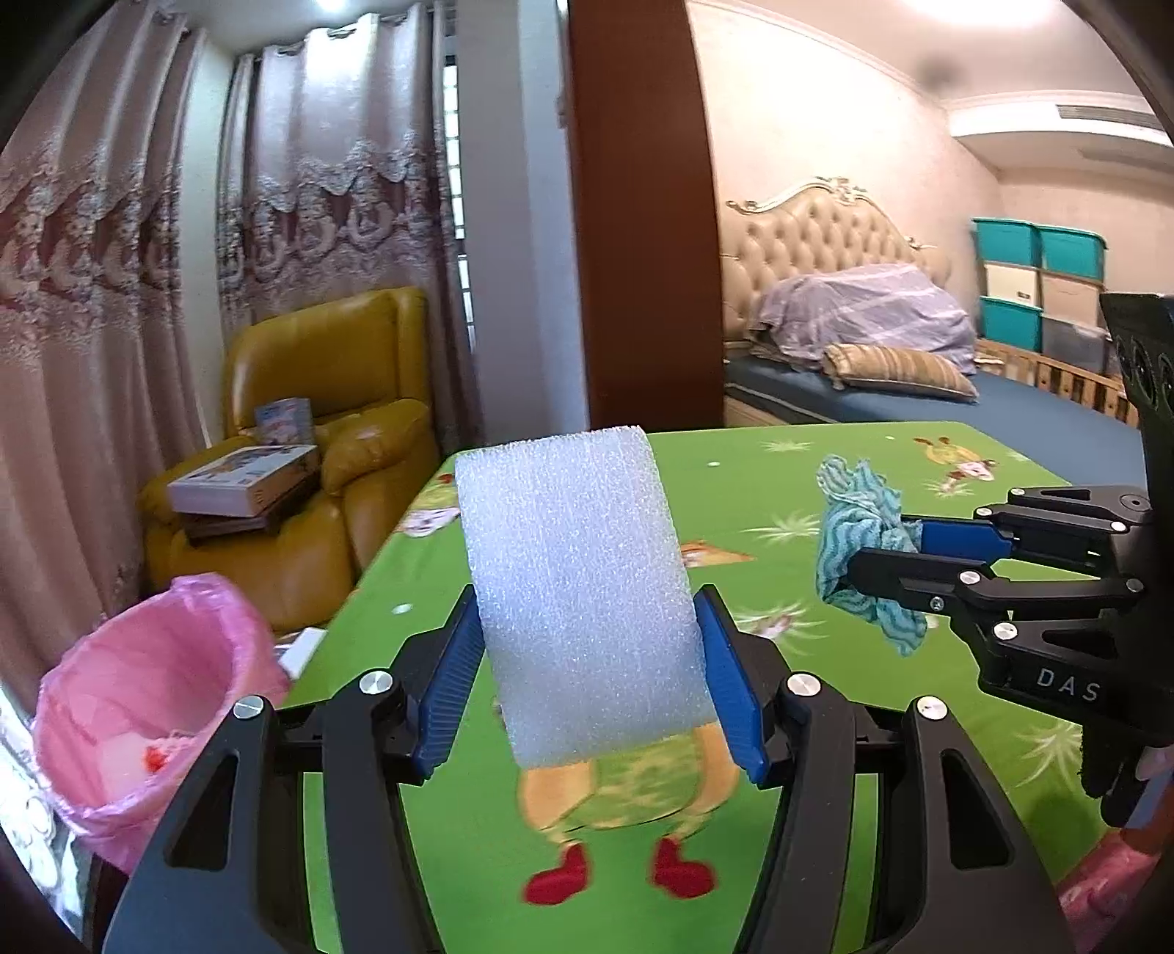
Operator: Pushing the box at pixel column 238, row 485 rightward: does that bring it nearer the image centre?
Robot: yes
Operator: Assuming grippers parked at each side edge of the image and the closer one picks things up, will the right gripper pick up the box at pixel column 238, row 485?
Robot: no
